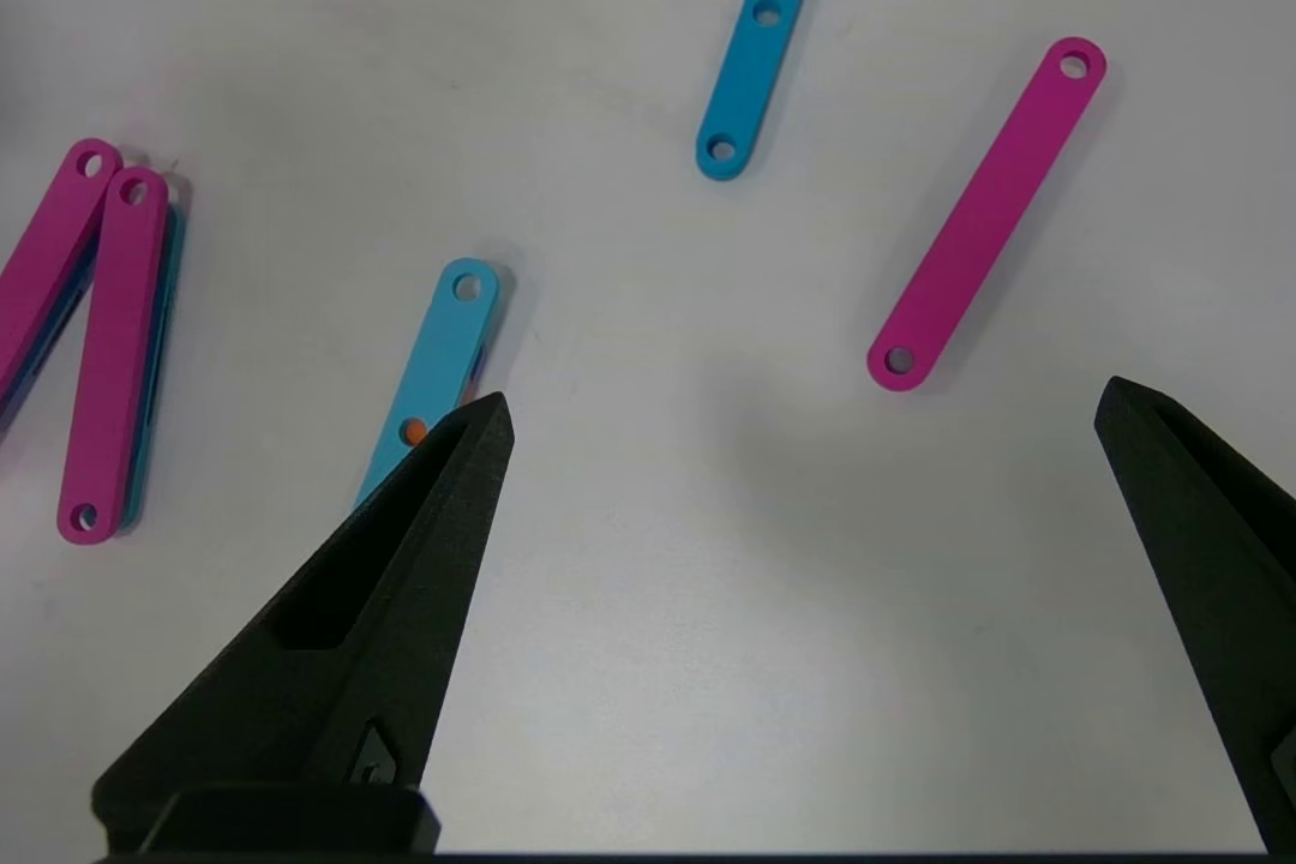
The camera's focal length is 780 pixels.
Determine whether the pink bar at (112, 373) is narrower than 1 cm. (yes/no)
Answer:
no
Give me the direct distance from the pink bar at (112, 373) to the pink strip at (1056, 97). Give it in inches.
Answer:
12.7
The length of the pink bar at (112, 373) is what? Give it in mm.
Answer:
129
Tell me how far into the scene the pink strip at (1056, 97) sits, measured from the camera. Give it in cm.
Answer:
24.7
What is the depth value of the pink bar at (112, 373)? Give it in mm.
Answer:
259
